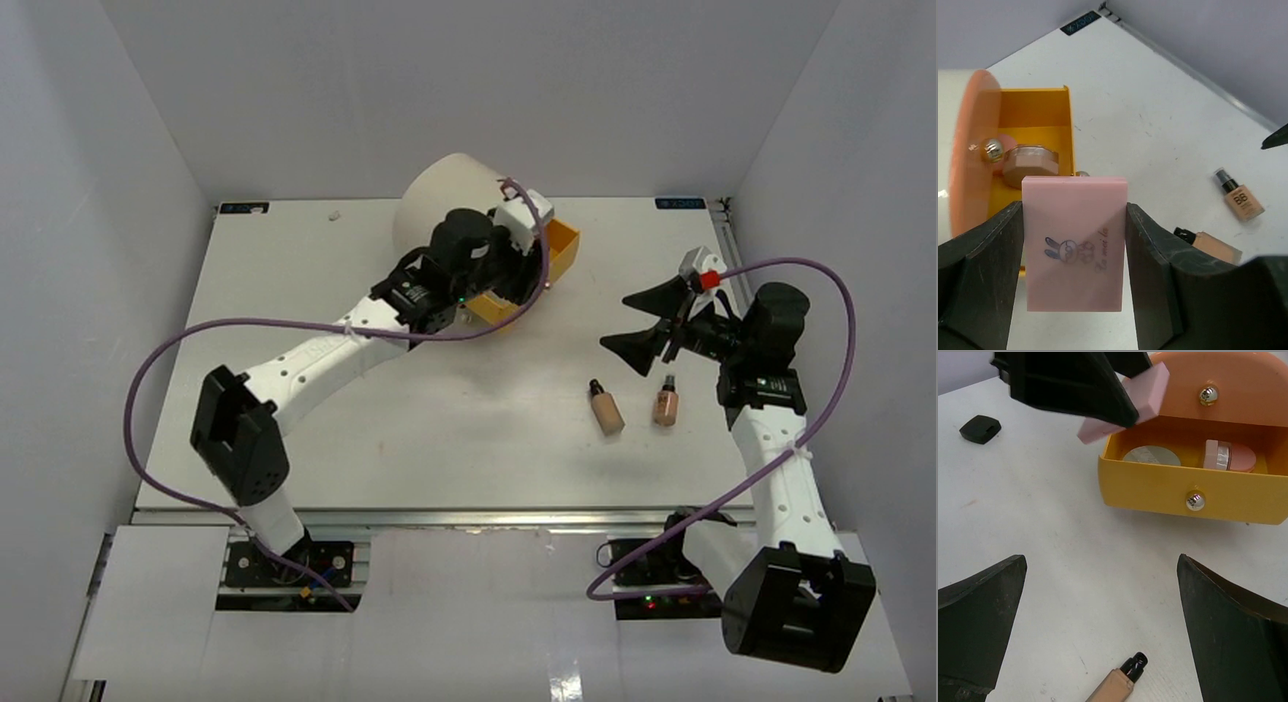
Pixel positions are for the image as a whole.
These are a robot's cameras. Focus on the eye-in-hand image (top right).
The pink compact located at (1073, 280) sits 145 mm from the camera.
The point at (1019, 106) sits 355 mm from the camera.
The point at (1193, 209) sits 492 mm from the camera.
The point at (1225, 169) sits 538 mm from the camera.
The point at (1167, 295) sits 72 mm from the camera.
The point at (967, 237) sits 92 mm from the camera.
